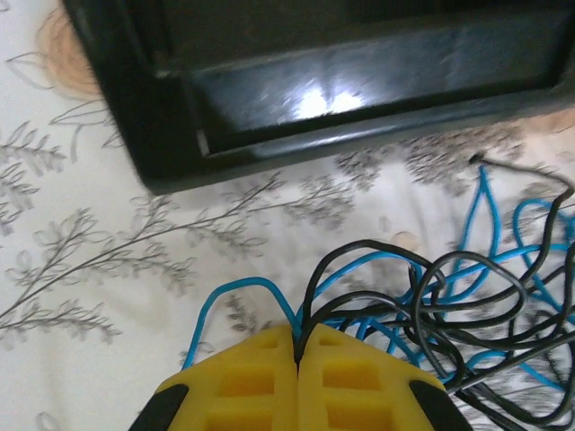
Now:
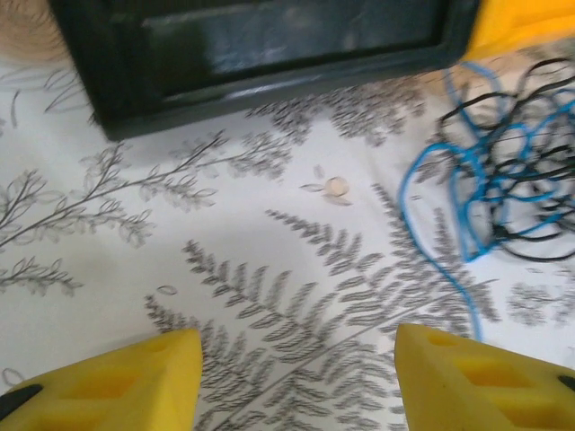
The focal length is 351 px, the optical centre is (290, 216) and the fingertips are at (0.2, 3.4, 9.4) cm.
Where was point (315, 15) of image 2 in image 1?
[395, 58]
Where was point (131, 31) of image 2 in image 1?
[176, 87]
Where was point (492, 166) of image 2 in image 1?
out of view
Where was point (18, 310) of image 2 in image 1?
[60, 353]
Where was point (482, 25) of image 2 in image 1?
out of view
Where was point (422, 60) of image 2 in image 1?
[528, 104]
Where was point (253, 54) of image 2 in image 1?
[319, 102]
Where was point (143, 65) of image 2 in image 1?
[189, 120]
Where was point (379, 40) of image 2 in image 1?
[474, 82]
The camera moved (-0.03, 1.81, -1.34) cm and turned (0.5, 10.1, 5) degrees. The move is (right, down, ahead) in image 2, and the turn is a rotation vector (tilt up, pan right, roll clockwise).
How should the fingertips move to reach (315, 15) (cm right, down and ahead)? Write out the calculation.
Same point in image 1: (395, 58)
Lens distortion: small
Corrected for the turn = (395, 58) rotated by (-0.5, -10.1, -5) degrees = (317, 61)
Disparity in y = 61 − 15 = 46 px
Pixels from centre = 61 − 216 = -155 px
Depth = (focal length × move down − pixels from centre × move ahead) / disparity = (351 × 1.81 − (-155) × (-1.34)) / 46 = (635.31 − 207.7) / 46 = 427.61 / 46 = 9.3 cm
Right of the camera = (x − centre x) × depth / focal length = (315 − 290) × 9.3 / 351 = 0.7 cm
Down from the camera = (y − centre y) × depth / focal length = (15 − 216) × 9.3 / 351 = -5.3 cm
Offset = (right, down, depth) − fingertips = (0.7, -5.3, 9.3) − (0.2, 3.4, 9.4) = (0.5, -8.7, -0.1) cm
Between the fingers? no
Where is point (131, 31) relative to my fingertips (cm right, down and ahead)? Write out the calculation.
Same point in image 1: (176, 87)
Lens distortion: small
Corrected for the turn = (176, 87) rotated by (-0.5, -10.1, -5) degrees = (91, 94)
Disparity in y = 94 − 31 = 63 px
Pixels from centre = 94 − 216 = -122 px
Depth = (focal length × move down − pixels from centre × move ahead) / disparity = (351 × 1.81 − (-122) × (-1.34)) / 63 = (635.31 − 163.48) / 63 = 471.83 / 63 = 7.5 cm
Right of the camera = (x − centre x) × depth / focal length = (131 − 290) × 7.5 / 351 = -3.4 cm
Down from the camera = (y − centre y) × depth / focal length = (31 − 216) × 7.5 / 351 = -4.0 cm
Offset = (right, down, depth) − fingertips = (-3.4, -4.0, 7.5) − (0.2, 3.4, 9.4) = (-3.6, -7.4, -1.9) cm
Between the fingers? no
